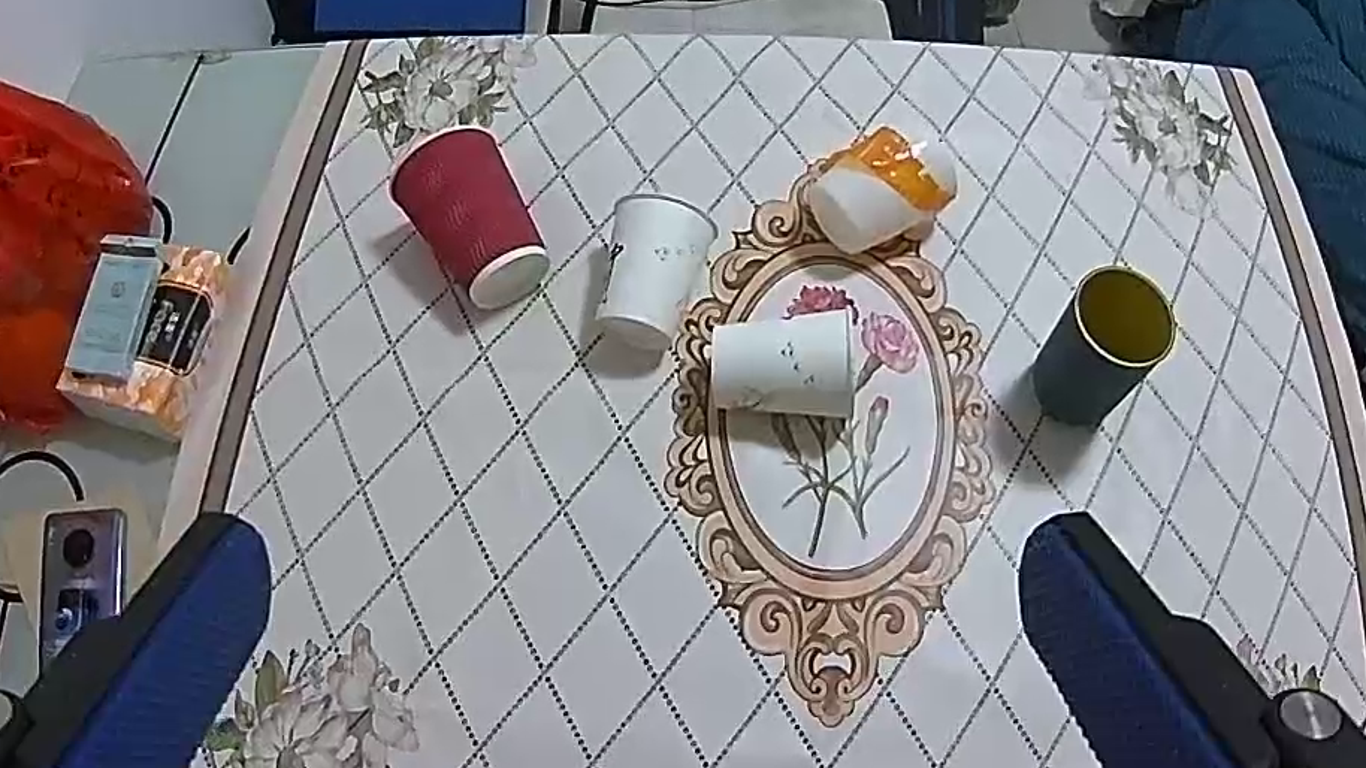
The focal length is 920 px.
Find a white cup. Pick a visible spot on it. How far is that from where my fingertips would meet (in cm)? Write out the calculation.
Where the fingertips would meet: pixel (638, 489), depth ≈ 13.1 cm
White cup: pixel (662, 236), depth ≈ 60.2 cm
Forward = object depth - fingertip depth = 60.2 - 13.1 = 47.1 cm
Right of the fingertips ≈ 1.5 cm
Down from the fingertips ≈ -4.4 cm
Total distance = sqrt(forward^2 + right^2 + down^2) = sqrt(47.1^2 + 1.5^2 + (-4.4)^2) = 47.3 cm
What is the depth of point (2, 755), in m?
0.06
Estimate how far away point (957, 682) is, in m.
0.49
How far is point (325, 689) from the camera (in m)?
0.50
